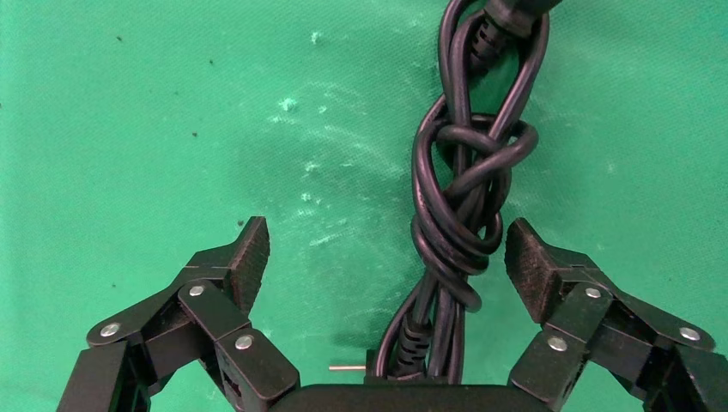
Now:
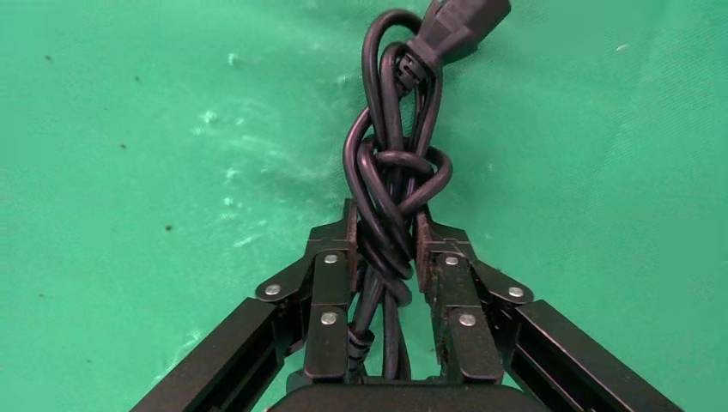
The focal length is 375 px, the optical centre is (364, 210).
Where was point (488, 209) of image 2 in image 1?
[601, 217]
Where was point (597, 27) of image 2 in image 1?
out of view
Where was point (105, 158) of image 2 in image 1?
[176, 147]
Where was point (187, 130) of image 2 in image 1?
[264, 118]
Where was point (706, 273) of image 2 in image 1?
out of view
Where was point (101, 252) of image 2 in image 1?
[172, 246]
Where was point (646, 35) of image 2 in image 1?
out of view
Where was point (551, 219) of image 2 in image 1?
[679, 231]
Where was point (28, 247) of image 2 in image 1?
[102, 237]
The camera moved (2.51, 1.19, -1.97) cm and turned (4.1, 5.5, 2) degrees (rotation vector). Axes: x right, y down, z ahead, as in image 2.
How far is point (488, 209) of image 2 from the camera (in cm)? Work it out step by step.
In image 1: (601, 217)
Lens distortion: small
With the camera's turn undone = (601, 217) rotated by (-4.1, -5.5, -2) degrees = (555, 236)
Parallax in x = 555 - 488 = 67 px
Pixels from centre = 555 - 364 = 191 px
Depth = (focal length * move right - pixels from centre * move ahead) / parallax = (375 * 2.51 - 191 * (-1.97)) / 67 = (941.25 - (-376.27)) / 67 = 1317.52 / 67 = 19.7 cm
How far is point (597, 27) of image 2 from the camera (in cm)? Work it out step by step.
In image 1: out of view, so can't triangulate
Estimated depth ≈ 17.3 cm
